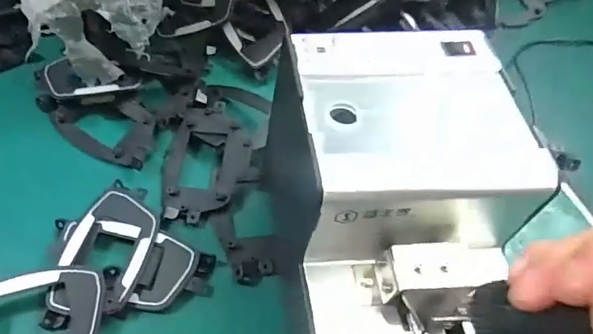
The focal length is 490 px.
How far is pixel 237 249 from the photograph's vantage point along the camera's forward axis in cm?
37.5

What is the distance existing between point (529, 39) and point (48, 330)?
0.560 m

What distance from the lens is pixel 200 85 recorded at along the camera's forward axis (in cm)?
46.8

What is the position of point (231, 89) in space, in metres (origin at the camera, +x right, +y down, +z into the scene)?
(-0.064, -0.071, 0.462)

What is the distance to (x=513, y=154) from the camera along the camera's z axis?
0.276 meters

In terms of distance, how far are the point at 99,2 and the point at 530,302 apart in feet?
1.171

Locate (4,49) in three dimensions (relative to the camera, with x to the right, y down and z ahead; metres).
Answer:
(-0.289, -0.116, 0.459)

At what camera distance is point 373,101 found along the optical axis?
0.943 ft

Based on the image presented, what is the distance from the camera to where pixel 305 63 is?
11.67 inches

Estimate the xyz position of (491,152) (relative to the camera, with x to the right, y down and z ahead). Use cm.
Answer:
(9.8, -0.7, 27.6)

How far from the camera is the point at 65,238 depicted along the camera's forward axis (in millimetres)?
347

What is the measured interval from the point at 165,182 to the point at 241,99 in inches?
4.23

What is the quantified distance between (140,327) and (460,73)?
26.0 cm

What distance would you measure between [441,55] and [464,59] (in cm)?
1.3

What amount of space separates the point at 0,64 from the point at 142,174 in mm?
202

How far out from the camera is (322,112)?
277 millimetres

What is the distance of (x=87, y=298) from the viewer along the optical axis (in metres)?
0.316

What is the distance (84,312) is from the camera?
1.025 ft
